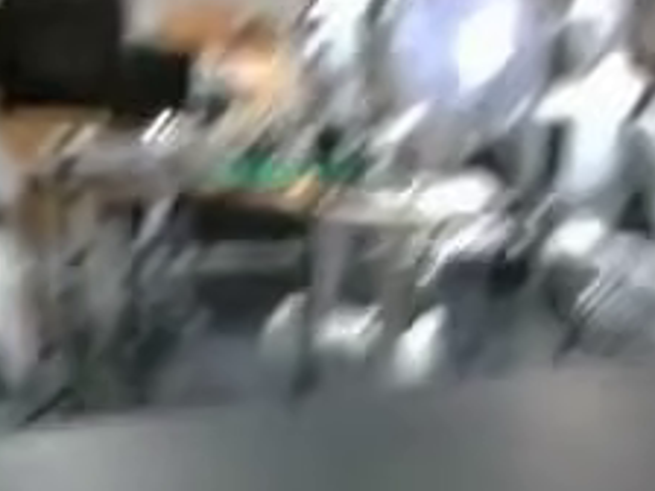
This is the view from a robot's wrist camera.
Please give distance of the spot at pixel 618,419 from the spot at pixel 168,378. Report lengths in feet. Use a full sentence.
The Euclidean distance from the spot at pixel 618,419 to the spot at pixel 168,378 measures 8.8 ft.
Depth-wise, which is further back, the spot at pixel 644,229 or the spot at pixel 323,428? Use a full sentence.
Comparing how far the spot at pixel 644,229 and the spot at pixel 323,428 are from the camera, the farther is the spot at pixel 644,229.
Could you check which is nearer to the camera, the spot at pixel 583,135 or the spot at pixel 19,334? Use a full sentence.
In the comparison between the spot at pixel 583,135 and the spot at pixel 19,334, the closer to the camera is the spot at pixel 583,135.
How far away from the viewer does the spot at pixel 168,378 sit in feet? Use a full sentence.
The scene depth at the spot at pixel 168,378 is 10.6 ft.
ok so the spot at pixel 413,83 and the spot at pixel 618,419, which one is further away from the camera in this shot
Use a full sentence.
In terms of distance to the camera, between the spot at pixel 413,83 and the spot at pixel 618,419 the larger belongs to the spot at pixel 413,83.
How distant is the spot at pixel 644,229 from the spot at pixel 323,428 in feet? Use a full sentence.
The vector from the spot at pixel 323,428 to the spot at pixel 644,229 has a length of 5.2 ft.
